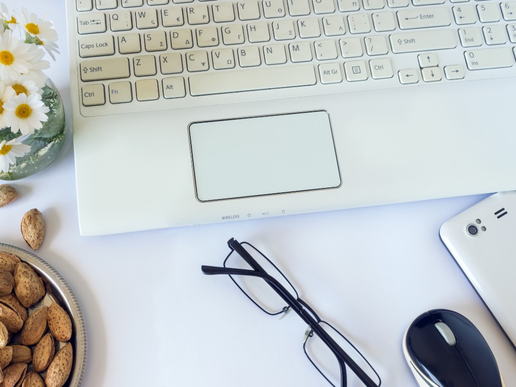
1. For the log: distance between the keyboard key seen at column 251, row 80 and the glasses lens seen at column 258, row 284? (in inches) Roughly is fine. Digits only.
6
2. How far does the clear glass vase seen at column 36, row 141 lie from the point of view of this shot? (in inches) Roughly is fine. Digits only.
15
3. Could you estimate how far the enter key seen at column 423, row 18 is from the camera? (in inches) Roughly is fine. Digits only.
17
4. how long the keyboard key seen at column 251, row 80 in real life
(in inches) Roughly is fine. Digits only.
4
